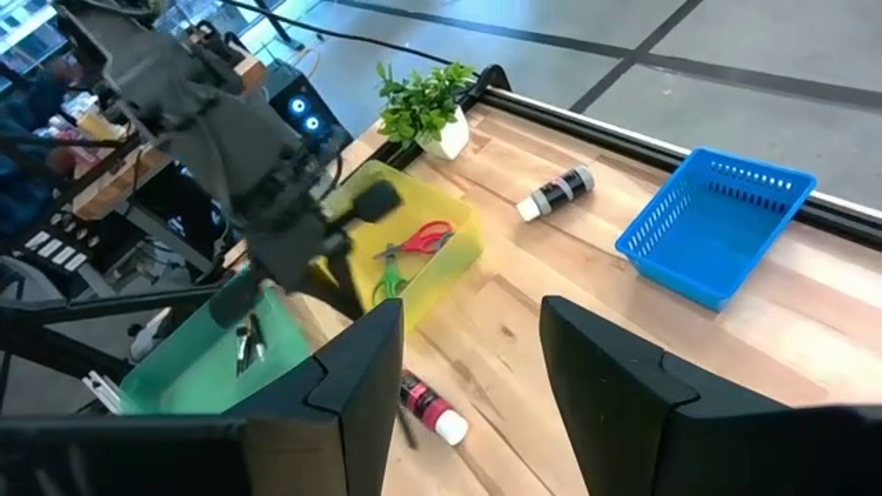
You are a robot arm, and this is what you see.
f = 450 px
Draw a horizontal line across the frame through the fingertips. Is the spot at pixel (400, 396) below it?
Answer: Yes.
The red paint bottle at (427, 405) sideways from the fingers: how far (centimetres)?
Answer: 2.2 cm left to line up with the red paint bottle at (427, 405).
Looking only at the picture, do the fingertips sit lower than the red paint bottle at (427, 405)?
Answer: No.
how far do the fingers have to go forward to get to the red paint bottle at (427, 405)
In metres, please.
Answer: Around 0.281 m to go.
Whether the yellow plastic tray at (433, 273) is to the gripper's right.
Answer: no
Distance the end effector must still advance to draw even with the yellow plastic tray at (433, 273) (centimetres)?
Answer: 40.9 cm or so.
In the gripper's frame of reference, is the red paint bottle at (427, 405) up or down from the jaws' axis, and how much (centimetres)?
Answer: The up/down move of the end effector in its own frame that lines it up with the red paint bottle at (427, 405) is 26.3 cm down.
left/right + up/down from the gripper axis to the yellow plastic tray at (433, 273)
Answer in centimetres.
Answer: Aligning the claw with the yellow plastic tray at (433, 273) in gripper coordinates takes 1.8 cm left and 17.1 cm down.
